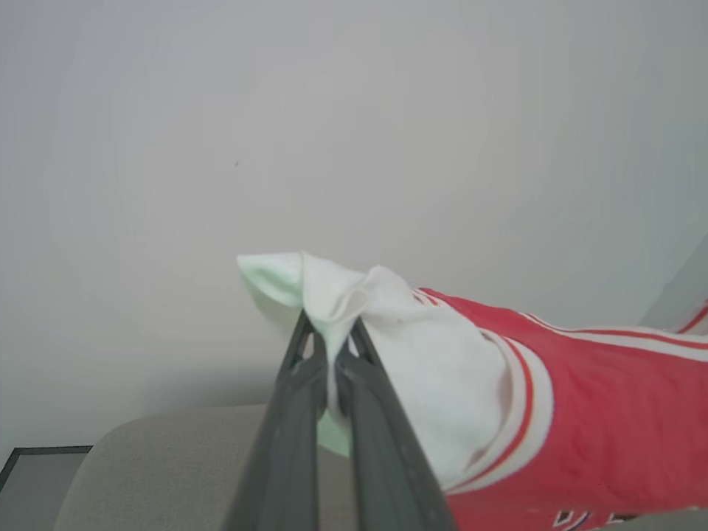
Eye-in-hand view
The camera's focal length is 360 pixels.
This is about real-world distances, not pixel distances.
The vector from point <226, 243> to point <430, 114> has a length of 31.2 centimeters.
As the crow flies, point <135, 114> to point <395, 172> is 31.1 centimeters.
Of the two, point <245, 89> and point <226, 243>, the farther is point <226, 243>.
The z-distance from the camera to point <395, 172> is 47.2 centimeters.
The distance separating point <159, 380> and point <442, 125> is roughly 61.8 centimeters.
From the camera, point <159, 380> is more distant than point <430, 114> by 19.6 centimeters.
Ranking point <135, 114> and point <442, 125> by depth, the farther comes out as point <442, 125>.
